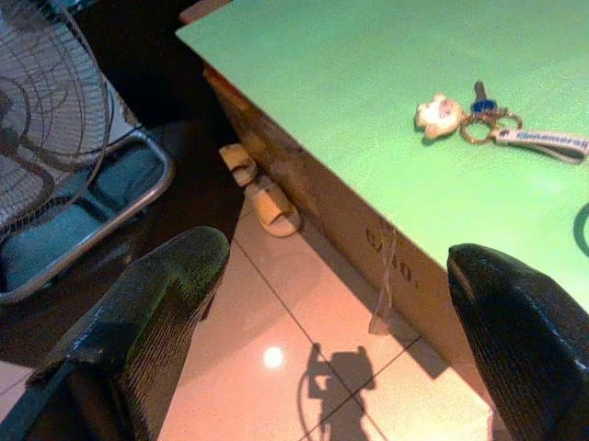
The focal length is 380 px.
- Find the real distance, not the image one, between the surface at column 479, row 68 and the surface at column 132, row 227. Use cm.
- 58.9 centimeters
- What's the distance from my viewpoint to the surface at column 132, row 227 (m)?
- 0.675 meters
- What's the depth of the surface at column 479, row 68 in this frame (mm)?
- 352 millimeters
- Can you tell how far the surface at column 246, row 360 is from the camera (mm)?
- 813 millimeters
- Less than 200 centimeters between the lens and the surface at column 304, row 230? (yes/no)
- yes
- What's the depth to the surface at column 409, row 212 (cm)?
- 28.1 centimeters
